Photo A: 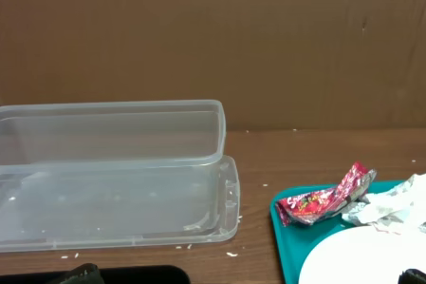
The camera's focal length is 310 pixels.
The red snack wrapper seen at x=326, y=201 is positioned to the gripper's right.
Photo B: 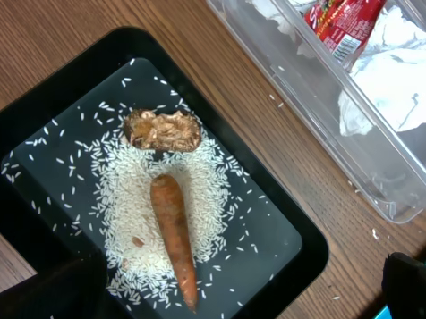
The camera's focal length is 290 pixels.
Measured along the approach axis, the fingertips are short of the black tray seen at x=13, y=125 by 154 mm.
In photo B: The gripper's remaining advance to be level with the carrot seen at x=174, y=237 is 122 mm.
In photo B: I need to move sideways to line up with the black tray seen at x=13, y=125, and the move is 191 mm to the left.
